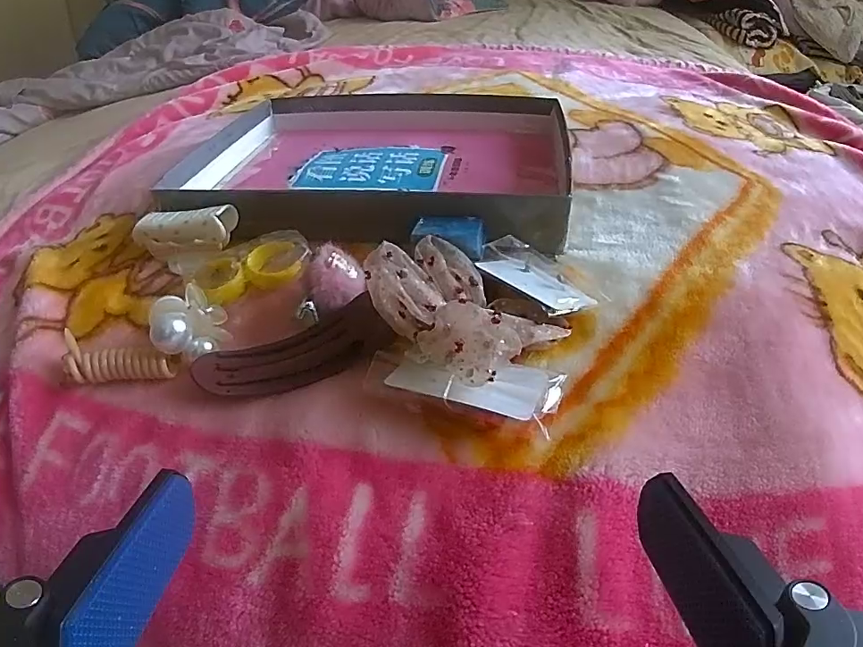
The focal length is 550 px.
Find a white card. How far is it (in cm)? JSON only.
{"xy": [522, 390], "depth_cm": 24.1}
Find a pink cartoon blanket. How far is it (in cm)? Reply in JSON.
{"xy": [418, 612], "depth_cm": 18.8}
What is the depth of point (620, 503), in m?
0.207
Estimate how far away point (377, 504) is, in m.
0.221
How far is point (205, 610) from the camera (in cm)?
19.4
